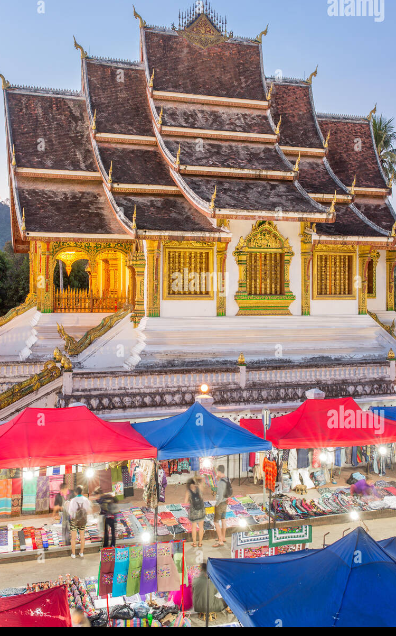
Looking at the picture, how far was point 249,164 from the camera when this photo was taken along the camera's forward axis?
16823 millimetres

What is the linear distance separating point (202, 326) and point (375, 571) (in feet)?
36.1

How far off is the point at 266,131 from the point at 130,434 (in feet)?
40.3

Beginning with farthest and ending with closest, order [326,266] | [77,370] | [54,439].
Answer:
[326,266]
[77,370]
[54,439]

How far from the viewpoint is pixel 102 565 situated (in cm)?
647

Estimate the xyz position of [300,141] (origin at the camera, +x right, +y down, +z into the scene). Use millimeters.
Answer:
(3705, -6344, 19409)

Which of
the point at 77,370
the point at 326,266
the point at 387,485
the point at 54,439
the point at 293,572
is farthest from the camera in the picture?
the point at 326,266

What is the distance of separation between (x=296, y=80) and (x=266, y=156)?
18.3 ft

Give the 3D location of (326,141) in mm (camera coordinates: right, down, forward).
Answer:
(4608, -6322, 19281)

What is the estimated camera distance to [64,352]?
15836mm

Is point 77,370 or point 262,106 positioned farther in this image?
point 262,106

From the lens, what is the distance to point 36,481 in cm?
1015

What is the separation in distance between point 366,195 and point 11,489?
1642 centimetres

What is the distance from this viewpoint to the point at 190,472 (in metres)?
11.8

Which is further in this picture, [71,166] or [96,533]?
[71,166]

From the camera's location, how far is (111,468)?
10858 millimetres

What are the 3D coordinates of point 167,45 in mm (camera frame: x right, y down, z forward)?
(-1075, -9483, 18677)

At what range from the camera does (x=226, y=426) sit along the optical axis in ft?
32.3

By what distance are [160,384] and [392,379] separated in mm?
6484

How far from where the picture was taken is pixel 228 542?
29.6 feet

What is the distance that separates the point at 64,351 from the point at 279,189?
813cm

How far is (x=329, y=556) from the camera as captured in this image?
5186 mm

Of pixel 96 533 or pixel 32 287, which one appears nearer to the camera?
pixel 96 533
